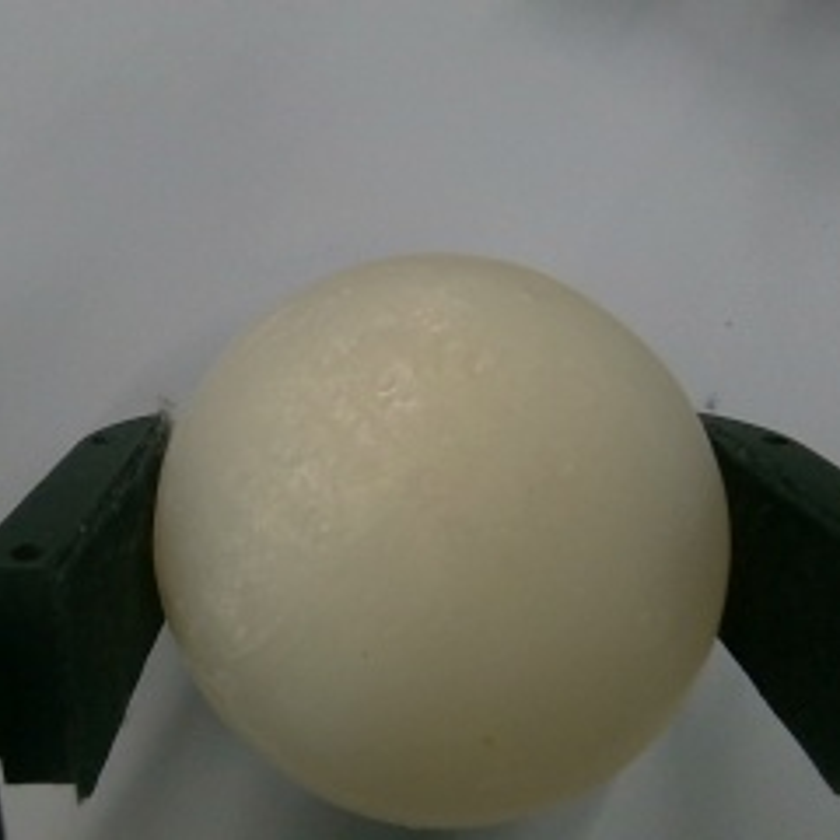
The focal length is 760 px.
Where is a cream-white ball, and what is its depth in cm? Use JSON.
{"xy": [442, 512], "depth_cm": 7.2}
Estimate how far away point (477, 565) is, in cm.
7.1
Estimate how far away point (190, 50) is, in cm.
15.3
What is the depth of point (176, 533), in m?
0.081
